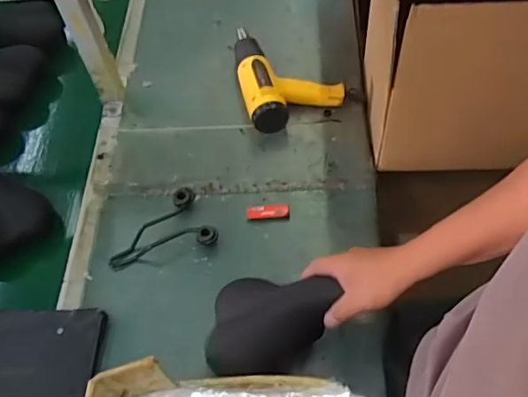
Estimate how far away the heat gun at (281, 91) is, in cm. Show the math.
Opposite edges: (234, 46), (341, 105)
True size ≈ 24.7 cm
Size in the image = sqrt((341 - 234)^2 + (105 - 46)^2) = 122 px
Focal length ≈ 510 px
Depth = focal length * true size / size in the image = 510 * 24.7 / 122 = 103.3 cm
